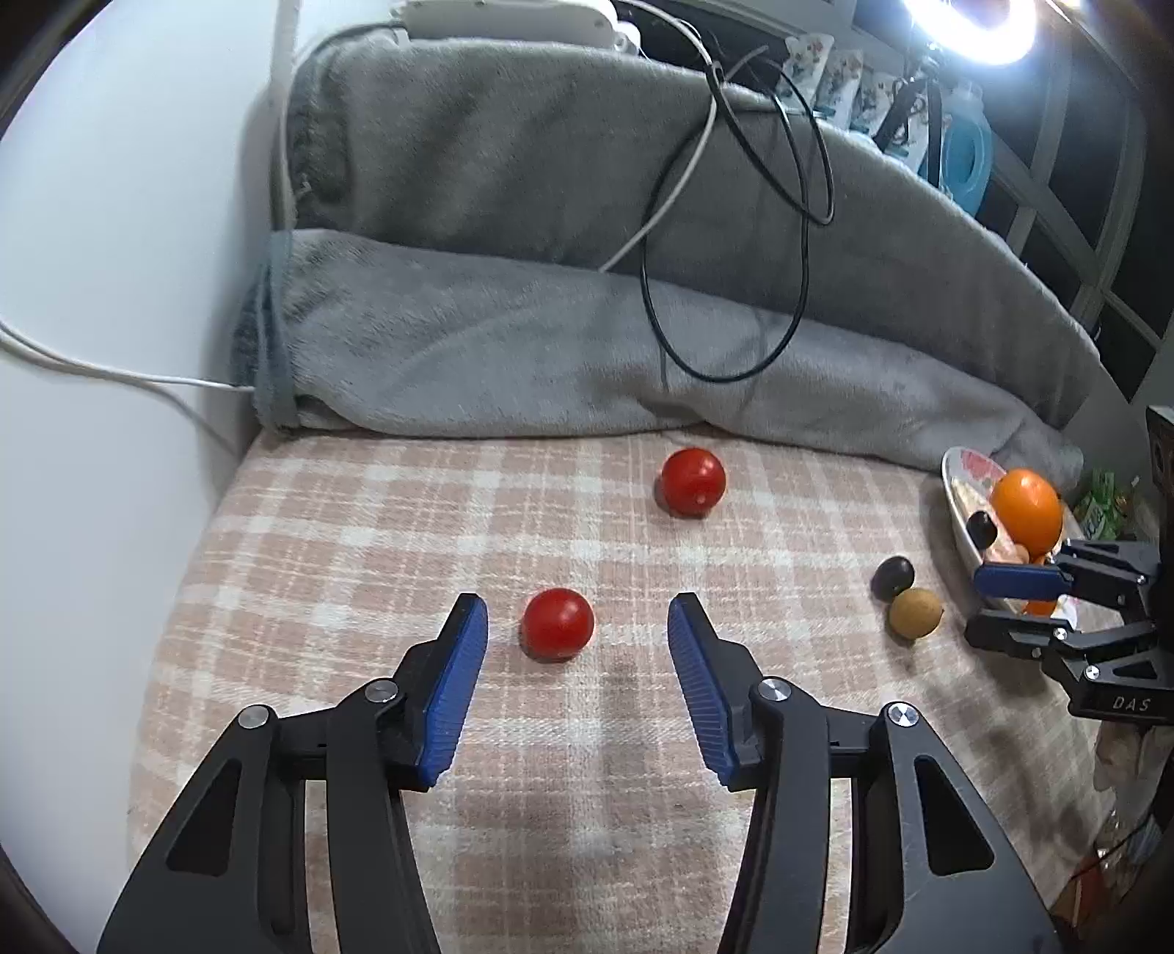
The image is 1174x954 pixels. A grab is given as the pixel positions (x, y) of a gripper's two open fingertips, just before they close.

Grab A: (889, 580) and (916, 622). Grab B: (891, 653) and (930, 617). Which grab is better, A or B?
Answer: B

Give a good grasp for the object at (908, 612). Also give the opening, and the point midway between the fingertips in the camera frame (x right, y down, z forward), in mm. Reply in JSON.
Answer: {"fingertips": [[869, 551], [925, 661]], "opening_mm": 70, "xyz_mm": [168, 62, 189]}

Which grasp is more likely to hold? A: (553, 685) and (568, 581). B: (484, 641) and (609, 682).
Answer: A

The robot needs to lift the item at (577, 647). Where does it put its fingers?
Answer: [[495, 611], [617, 647]]

